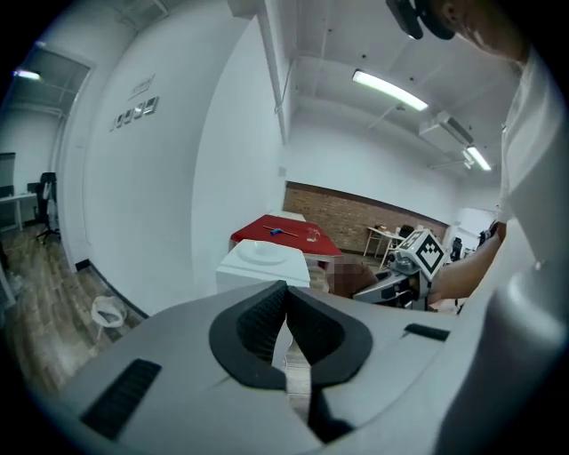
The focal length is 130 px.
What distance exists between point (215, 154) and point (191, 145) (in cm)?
12.3

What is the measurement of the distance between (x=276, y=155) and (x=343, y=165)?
1510mm

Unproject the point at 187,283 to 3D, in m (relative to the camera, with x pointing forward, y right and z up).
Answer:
(0.513, -0.450, -0.275)

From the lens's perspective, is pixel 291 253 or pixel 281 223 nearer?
pixel 291 253

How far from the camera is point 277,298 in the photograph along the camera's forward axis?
0.299ft

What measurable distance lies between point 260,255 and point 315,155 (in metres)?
2.768

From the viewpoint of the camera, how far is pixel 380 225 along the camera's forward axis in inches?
112.99

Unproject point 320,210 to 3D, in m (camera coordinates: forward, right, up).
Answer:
(2.951, 0.804, 0.305)

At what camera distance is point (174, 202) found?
444 mm

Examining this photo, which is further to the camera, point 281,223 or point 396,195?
point 396,195

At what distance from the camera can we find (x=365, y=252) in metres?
3.038

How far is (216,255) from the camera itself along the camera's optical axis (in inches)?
27.76

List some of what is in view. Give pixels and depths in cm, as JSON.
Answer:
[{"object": "white box", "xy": [264, 259], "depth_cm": 40.8}]

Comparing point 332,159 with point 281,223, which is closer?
point 281,223

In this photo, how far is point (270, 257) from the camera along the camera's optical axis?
1.428ft

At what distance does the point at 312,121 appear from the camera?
246.1 centimetres

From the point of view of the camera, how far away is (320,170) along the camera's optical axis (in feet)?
8.772

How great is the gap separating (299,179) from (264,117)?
1.805 m
